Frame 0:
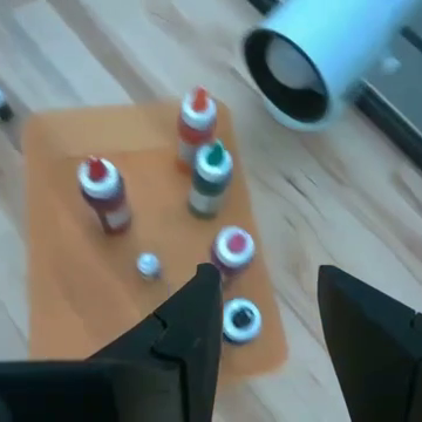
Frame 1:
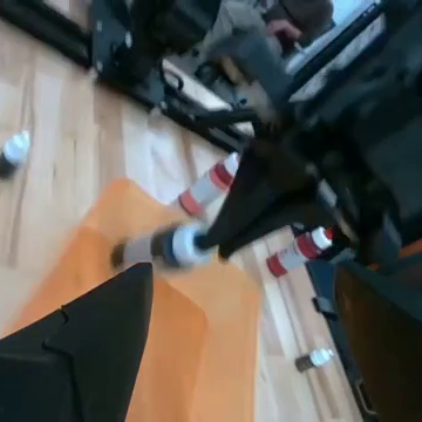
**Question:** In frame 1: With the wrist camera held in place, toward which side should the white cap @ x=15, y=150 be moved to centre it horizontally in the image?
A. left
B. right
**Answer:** B

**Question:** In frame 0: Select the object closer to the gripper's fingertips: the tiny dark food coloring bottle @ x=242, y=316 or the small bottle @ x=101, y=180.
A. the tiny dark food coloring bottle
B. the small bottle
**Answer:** A

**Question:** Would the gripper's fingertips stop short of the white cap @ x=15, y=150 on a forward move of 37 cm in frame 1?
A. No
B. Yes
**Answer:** A

